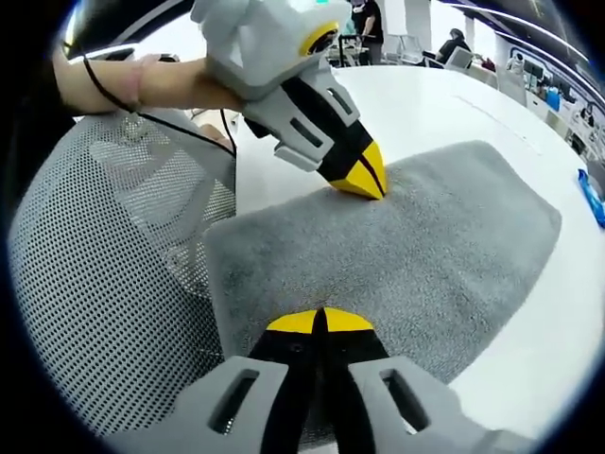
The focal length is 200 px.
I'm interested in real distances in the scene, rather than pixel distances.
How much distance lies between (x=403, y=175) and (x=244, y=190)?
0.170 metres

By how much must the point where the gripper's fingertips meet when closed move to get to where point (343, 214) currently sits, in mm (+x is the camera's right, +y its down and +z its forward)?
(12, -60, 27)

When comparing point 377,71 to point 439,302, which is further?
point 377,71

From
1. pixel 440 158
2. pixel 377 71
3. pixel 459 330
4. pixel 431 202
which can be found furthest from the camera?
pixel 377 71

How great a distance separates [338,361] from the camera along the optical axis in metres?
0.061

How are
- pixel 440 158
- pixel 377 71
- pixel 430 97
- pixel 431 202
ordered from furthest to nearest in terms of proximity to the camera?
pixel 377 71 > pixel 430 97 > pixel 440 158 > pixel 431 202

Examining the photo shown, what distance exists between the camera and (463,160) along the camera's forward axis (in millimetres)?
175

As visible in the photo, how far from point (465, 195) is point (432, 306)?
113 millimetres

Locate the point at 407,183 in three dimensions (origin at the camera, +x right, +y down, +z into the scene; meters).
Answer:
(0.086, -0.033, 0.166)

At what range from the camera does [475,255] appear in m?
0.114

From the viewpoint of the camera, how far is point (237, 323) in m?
0.109

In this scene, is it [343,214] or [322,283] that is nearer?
[322,283]

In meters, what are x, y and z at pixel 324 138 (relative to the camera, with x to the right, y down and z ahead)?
(0.008, -0.056, 0.130)

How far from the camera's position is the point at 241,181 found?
0.230 meters

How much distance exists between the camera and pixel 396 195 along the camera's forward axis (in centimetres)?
16.0

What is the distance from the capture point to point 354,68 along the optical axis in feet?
2.012

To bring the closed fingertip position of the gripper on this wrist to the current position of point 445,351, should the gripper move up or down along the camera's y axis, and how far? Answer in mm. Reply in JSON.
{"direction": "down", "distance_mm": 28}

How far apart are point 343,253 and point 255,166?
16.9cm

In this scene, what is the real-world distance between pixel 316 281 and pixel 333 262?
0.69 inches

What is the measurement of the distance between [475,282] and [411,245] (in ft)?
0.196

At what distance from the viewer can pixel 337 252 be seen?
0.137 meters

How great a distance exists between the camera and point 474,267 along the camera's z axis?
4.32 inches

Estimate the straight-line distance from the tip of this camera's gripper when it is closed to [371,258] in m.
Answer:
0.040

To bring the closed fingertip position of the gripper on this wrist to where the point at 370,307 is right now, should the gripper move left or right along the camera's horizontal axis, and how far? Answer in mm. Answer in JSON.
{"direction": "right", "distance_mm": 24}

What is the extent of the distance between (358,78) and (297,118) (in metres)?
0.522

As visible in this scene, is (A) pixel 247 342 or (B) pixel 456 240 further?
(B) pixel 456 240

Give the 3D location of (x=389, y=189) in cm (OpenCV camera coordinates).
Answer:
(6.7, -2.6, 16.6)
